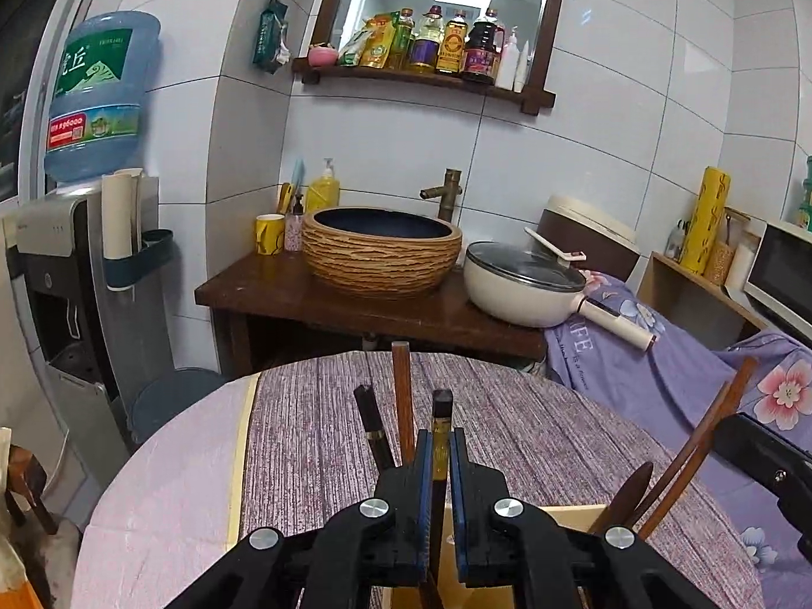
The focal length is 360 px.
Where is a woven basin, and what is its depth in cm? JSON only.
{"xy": [382, 255], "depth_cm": 67.5}
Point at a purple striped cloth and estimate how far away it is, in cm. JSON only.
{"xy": [531, 421], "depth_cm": 49.5}
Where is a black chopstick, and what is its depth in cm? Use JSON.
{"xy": [442, 421], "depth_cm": 12.4}
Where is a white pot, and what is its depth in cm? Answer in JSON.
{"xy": [522, 290], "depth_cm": 69.5}
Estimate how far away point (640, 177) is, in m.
0.969
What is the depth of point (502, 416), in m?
0.494
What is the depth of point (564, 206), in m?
0.854
